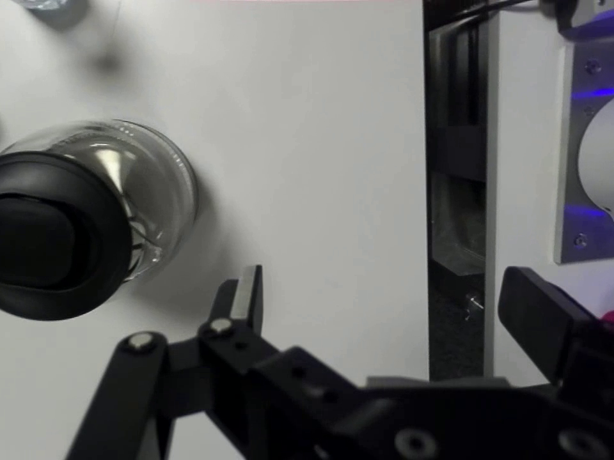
> Work out how far the spot at 4,104 is from the camera's viewpoint. (in cm) Answer in a sentence.
The depth is 44.2 centimeters.
> The spot at 72,167 nearer to the lens than the spot at 384,179?
Yes.
> what depth is the spot at 397,261 at
(in cm) Tell me briefly.
54.6 centimeters or so.
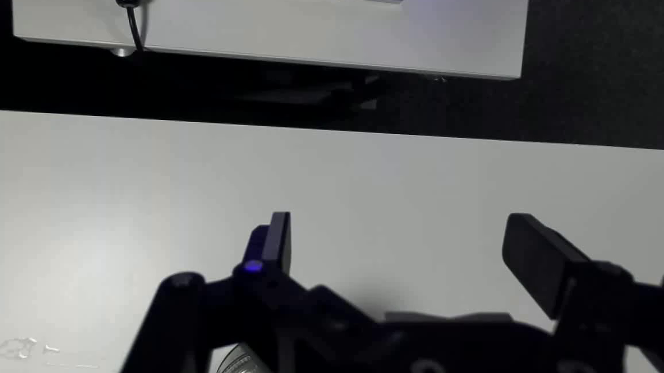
> Work out how far the spot at 272,3 is from the camera's viewpoint. (in cm) Answer in a sentence.
The depth is 46.7 centimeters.
> The spot at 421,120 nearer to the lens than the spot at 300,53?
No.
> what depth is the spot at 275,279 at
(in cm) Tell me briefly.
11.0 centimeters or so.
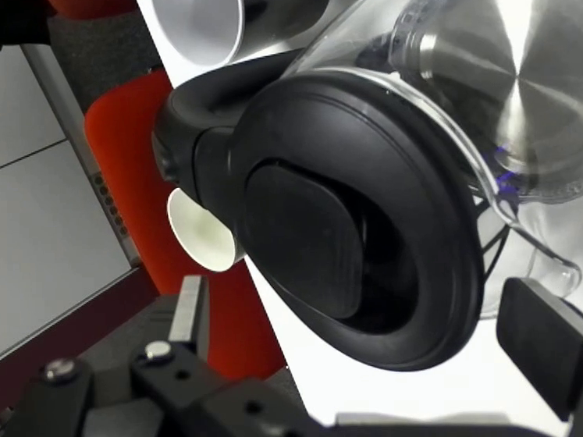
> Work out how far the spot at 129,297 is from the camera's viewpoint. (in cm) Answer in a sentence.
The depth is 220.0 centimeters.
> The spot at 111,72 nearer to the lens than the spot at 508,366?
No.
> what depth is the spot at 296,30 at
(in cm) Tell me briefly.
39.2 centimeters or so.
